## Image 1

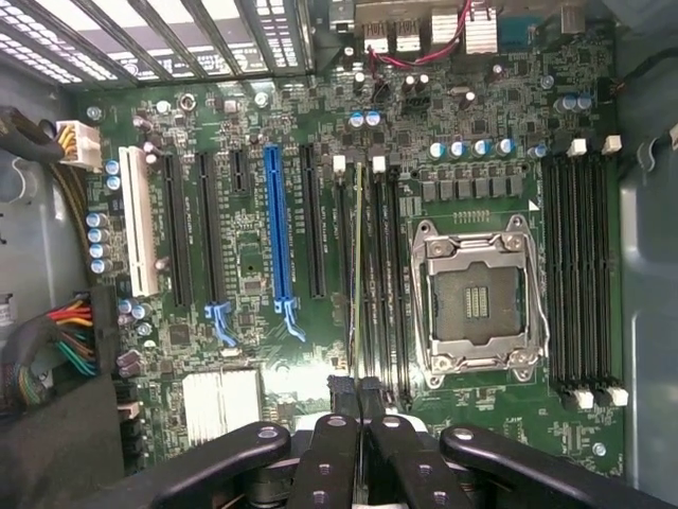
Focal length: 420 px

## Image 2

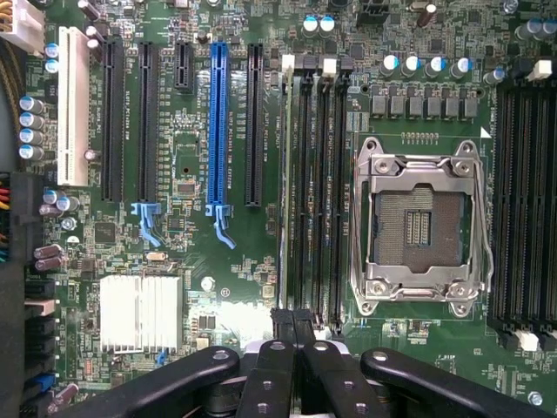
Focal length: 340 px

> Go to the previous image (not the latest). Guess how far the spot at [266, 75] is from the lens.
approx. 24.5 cm
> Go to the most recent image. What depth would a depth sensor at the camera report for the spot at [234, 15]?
approx. 19.7 cm
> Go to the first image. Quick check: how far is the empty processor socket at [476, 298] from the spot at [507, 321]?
approx. 2.5 cm
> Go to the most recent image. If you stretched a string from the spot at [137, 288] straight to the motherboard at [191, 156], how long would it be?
approx. 8.1 cm
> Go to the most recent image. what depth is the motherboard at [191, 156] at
approx. 20.0 cm
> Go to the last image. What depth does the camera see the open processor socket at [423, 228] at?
approx. 19.7 cm
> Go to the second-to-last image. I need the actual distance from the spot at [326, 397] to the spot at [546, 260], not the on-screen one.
approx. 15.8 cm
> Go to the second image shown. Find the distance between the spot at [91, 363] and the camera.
approx. 20.3 cm
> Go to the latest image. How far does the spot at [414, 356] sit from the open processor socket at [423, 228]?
approx. 7.6 cm
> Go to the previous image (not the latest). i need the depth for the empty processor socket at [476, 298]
approx. 25.3 cm
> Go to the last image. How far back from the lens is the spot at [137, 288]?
approx. 19.2 cm
